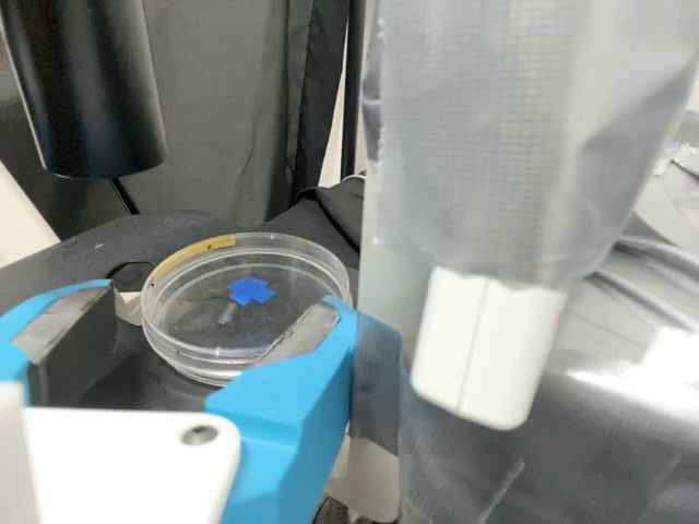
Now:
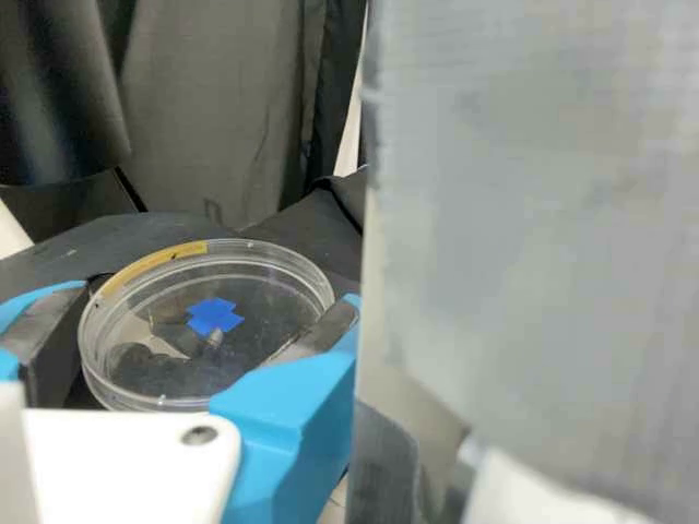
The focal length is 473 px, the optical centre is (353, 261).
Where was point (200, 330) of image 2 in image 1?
[241, 301]
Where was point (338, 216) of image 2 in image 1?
[326, 224]
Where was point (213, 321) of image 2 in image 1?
[251, 295]
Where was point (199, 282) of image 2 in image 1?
[233, 268]
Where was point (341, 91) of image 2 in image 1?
[324, 107]
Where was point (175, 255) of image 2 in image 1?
[210, 246]
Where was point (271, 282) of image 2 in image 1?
[291, 269]
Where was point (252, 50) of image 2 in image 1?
[240, 70]
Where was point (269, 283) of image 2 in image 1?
[290, 270]
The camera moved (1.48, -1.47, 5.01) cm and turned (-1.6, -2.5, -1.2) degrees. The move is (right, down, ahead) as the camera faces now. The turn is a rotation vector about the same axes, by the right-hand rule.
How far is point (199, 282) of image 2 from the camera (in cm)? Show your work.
Match in image 1: (233, 268)
Lens distortion: small
Corrected for the turn = (233, 268) rotated by (1.6, 2.5, 1.2) degrees = (255, 253)
Parallax in x = 255 - 199 = 56 px
Pixels from centre = 255 - 353 = -98 px
Depth = (focal length * move right - pixels from centre * move ahead) / parallax = (473 * 1.48 - (-98) * 5.01) / 56 = (700.04 - (-490.98)) / 56 = 1191.02 / 56 = 21.3 cm
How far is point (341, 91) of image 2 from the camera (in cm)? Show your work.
Match in image 1: (324, 107)
Lens distortion: small
Corrected for the turn = (324, 107) rotated by (1.6, 2.5, 1.2) degrees = (348, 92)
Parallax in x = 348 - 341 = 7 px, too small to triangulate
Estimated depth ≈ 104.2 cm
